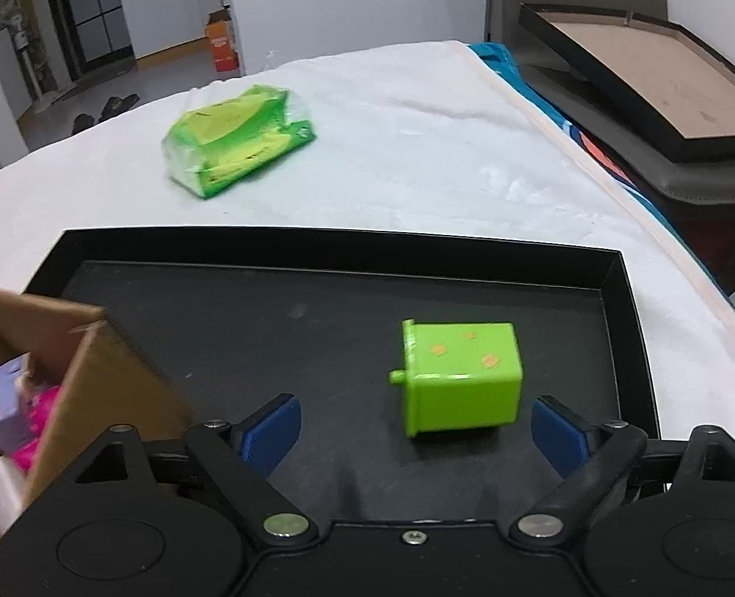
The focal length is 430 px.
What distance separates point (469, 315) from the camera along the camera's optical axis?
0.244 metres

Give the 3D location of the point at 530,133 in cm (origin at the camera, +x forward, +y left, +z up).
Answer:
(37.6, -15.5, 16.1)

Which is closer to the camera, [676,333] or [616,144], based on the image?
[676,333]

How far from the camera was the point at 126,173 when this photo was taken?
1.374 ft

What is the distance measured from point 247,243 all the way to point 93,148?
41.2 cm

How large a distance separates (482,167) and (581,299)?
15.9cm

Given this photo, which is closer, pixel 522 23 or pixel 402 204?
pixel 402 204

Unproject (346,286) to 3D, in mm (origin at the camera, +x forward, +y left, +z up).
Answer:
(266, 13, 8)

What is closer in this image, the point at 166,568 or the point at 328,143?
the point at 166,568

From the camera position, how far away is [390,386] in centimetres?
22.2

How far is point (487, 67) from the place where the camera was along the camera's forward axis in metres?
0.474

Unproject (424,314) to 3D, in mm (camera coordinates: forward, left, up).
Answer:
(248, -33, -9)

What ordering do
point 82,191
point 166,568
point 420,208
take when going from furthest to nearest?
point 82,191, point 420,208, point 166,568

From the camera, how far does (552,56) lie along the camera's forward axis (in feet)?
1.874

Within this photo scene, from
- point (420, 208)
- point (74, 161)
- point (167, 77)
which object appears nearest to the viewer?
point (420, 208)

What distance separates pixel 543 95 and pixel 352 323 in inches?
17.66

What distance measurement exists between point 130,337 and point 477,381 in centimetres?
22.3

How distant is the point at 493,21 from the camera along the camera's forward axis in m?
1.336

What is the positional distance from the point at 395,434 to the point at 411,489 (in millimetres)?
29

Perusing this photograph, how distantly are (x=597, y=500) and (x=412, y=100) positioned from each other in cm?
45.9

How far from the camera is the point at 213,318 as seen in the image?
10.29 inches

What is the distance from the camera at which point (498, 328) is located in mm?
184

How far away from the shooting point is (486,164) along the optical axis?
351mm
